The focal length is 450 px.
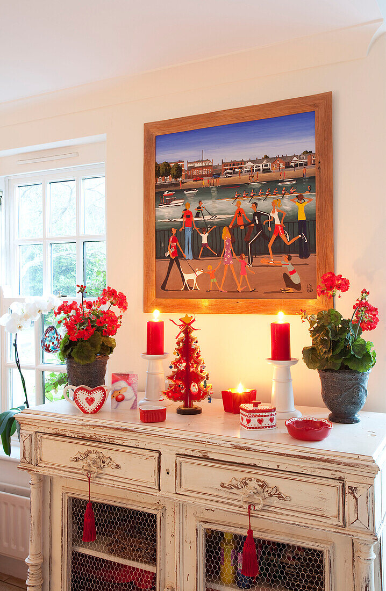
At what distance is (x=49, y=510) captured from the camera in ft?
5.48

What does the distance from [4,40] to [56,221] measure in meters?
0.90

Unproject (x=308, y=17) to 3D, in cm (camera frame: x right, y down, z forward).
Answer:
(39, -93, 151)

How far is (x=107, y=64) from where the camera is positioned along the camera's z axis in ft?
5.99

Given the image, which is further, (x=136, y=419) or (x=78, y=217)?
(x=78, y=217)

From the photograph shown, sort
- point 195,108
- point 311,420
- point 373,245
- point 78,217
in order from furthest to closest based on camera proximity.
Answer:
point 78,217, point 195,108, point 373,245, point 311,420

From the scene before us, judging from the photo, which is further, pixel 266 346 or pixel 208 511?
pixel 266 346

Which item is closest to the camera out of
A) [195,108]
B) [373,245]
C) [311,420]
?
[311,420]

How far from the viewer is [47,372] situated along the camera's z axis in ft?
7.69

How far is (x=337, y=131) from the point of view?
1.61 m

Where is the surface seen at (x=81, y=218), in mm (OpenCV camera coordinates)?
(-561, -387, 2273)

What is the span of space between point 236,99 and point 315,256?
27.7 inches

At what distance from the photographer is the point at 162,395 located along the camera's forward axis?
1.67 metres

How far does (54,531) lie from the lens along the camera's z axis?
5.43 ft

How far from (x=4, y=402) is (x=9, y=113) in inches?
59.8

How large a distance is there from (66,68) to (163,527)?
1.79 m

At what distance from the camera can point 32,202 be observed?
244cm

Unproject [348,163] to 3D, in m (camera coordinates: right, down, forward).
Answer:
(0.55, -0.47, 1.60)

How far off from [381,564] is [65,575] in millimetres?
1088

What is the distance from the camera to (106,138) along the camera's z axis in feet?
6.78

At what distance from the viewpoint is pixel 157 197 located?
1.90m

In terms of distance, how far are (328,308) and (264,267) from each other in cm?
28
